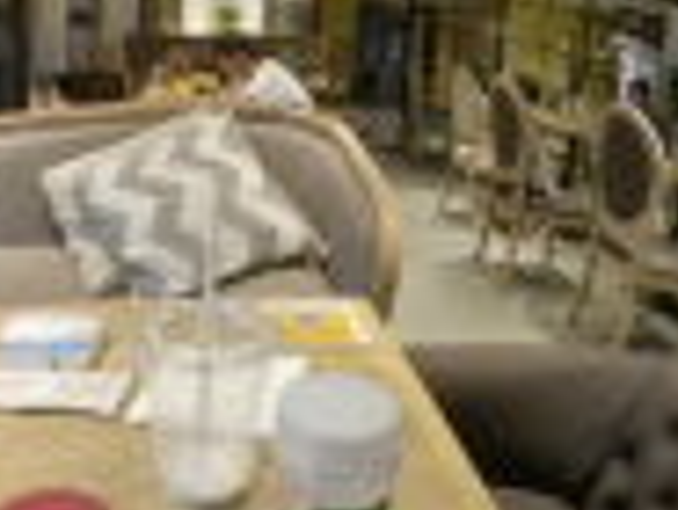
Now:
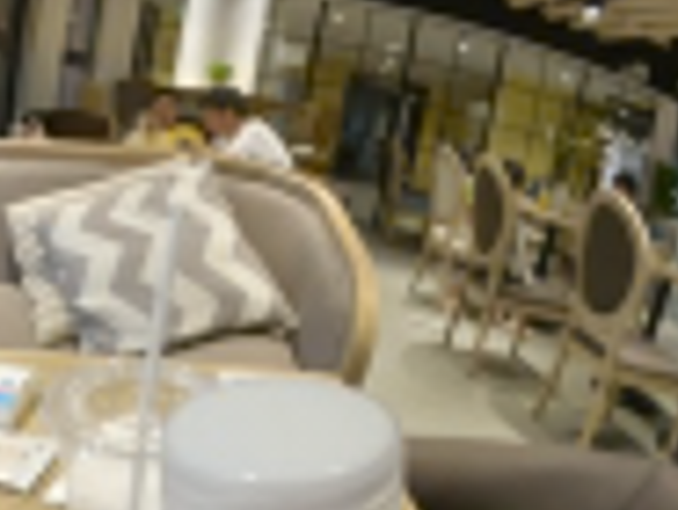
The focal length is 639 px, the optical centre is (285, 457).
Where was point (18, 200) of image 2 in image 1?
[51, 166]
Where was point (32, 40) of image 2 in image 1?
[35, 7]
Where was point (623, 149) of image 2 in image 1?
[637, 55]
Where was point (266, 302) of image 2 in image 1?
[297, 236]
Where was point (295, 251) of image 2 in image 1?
[319, 186]
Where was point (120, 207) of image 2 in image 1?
[150, 162]
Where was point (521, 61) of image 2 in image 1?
out of view
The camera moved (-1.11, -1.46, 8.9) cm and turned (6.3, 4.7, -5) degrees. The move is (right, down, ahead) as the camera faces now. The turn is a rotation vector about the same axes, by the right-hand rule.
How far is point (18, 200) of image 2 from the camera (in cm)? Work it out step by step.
In image 1: (51, 166)
Lens distortion: too large to triangulate
Estimated depth ≈ 126.7 cm
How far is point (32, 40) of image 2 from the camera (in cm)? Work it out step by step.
In image 1: (35, 7)
Lens distortion: too large to triangulate
Estimated depth ≈ 358.7 cm
